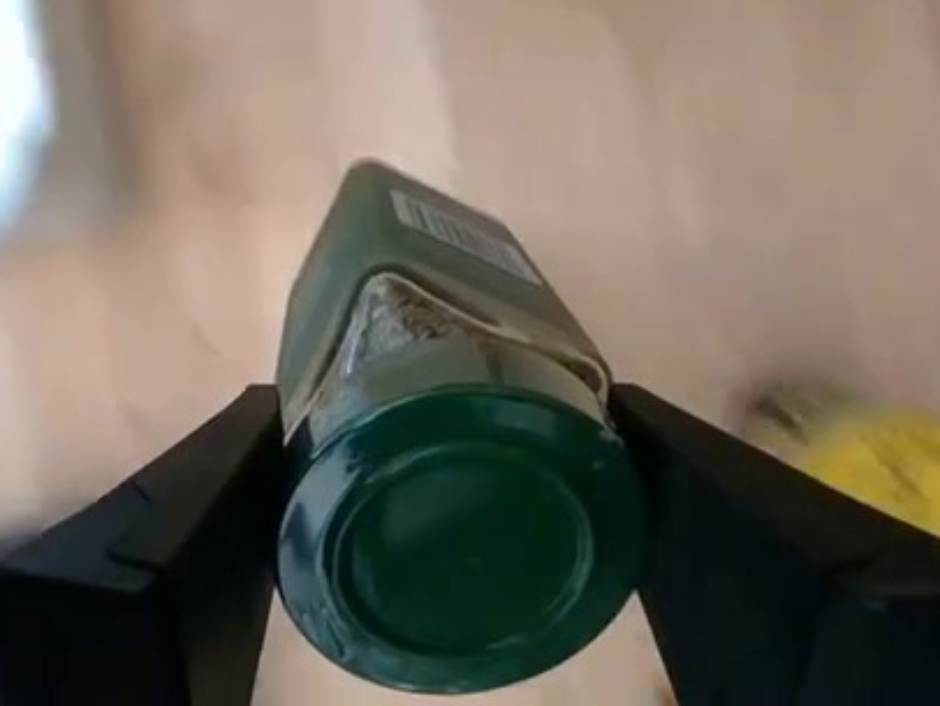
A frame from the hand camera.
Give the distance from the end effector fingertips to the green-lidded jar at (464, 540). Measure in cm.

2.9 cm

